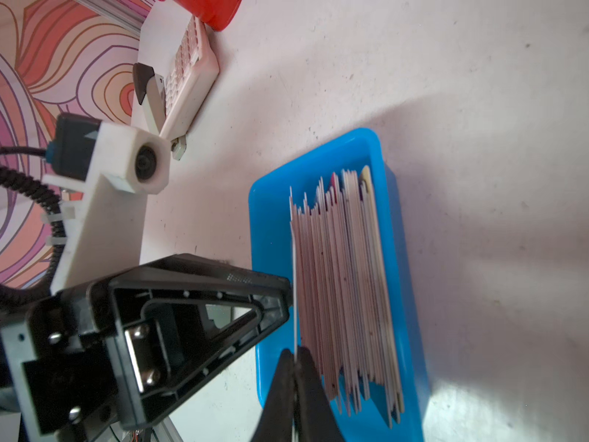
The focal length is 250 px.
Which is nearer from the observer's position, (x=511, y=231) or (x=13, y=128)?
(x=511, y=231)

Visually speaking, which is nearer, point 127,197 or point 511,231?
point 511,231

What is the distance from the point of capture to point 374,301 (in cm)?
10.4

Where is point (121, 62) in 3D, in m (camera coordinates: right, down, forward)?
(-0.464, -0.398, 0.653)

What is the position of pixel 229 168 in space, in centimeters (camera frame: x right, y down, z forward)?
(-7.1, -5.3, 26.8)

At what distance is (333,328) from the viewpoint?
0.365 feet

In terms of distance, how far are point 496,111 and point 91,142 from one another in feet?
0.627

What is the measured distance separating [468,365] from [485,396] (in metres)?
0.011

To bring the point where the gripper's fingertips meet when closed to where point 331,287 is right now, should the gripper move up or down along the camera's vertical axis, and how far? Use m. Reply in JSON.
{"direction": "up", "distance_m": 0.021}

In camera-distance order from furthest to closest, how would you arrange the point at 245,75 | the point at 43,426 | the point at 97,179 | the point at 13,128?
the point at 13,128, the point at 245,75, the point at 97,179, the point at 43,426

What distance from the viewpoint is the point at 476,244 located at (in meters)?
0.113

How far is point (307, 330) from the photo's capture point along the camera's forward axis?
11.7 centimetres

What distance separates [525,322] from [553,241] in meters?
0.031

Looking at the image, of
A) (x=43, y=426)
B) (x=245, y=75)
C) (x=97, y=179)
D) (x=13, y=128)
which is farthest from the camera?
(x=13, y=128)

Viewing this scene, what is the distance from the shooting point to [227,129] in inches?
11.01

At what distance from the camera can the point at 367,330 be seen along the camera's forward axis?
10.3 cm

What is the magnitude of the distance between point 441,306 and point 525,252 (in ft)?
0.131

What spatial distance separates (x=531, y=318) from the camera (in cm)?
9.9

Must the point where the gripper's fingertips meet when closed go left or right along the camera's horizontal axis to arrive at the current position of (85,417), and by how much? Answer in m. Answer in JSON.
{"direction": "left", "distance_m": 0.085}

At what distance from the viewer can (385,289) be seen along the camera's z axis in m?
0.098

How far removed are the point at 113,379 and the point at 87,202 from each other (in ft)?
0.274

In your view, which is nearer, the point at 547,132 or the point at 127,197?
the point at 547,132

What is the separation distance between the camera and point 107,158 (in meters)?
0.121

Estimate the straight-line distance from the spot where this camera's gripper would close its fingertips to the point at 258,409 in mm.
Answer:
151

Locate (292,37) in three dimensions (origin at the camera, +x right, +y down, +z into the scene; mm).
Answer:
(-2, -149, 214)

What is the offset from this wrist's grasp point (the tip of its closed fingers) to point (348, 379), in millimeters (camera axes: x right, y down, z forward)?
(25, 13, 12)

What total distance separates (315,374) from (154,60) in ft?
2.161
